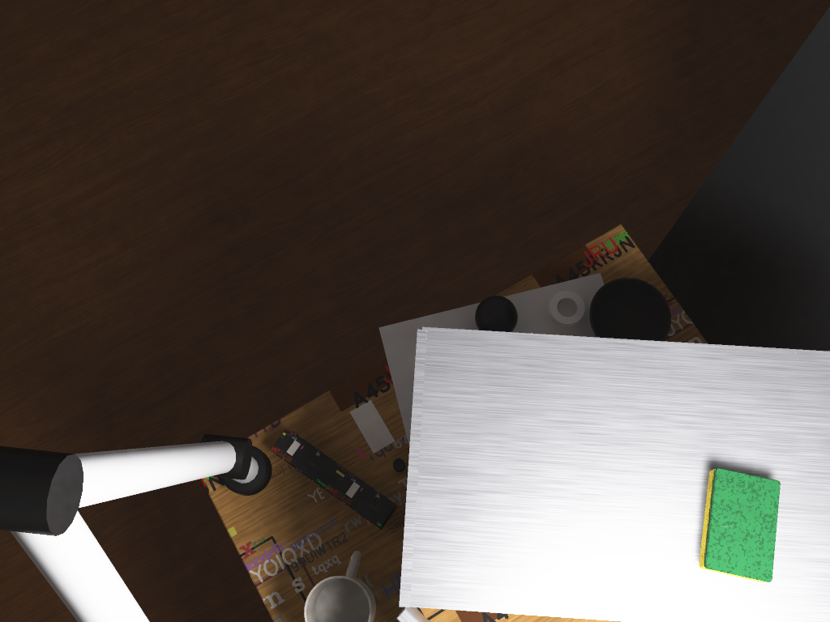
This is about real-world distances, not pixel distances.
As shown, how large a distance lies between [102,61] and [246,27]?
42.4cm

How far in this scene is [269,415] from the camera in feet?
6.919

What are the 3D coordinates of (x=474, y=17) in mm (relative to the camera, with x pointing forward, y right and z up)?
(2465, 174, 859)

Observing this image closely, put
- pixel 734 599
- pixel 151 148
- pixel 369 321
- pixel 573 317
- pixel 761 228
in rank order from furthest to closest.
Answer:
pixel 151 148 > pixel 369 321 > pixel 761 228 > pixel 573 317 > pixel 734 599

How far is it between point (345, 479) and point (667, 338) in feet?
1.815

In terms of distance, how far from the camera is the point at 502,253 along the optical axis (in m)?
2.238

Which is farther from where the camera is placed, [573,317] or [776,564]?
[573,317]

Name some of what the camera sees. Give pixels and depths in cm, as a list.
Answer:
- mug (341, 598): 122.1 cm
- sponge (740, 525): 90.4 cm

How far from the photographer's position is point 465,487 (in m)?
0.942

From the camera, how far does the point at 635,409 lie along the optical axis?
968 millimetres

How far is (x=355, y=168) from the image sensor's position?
2.317 m

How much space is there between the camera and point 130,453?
74.8 cm

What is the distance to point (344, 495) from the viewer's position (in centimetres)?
122.7

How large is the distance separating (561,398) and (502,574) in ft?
0.682

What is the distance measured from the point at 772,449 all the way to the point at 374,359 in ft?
4.271

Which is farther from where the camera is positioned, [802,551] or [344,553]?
[344,553]

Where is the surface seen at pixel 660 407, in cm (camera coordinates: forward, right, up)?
(96.8, 28.1, -11.1)

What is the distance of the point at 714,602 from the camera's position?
90.3 centimetres
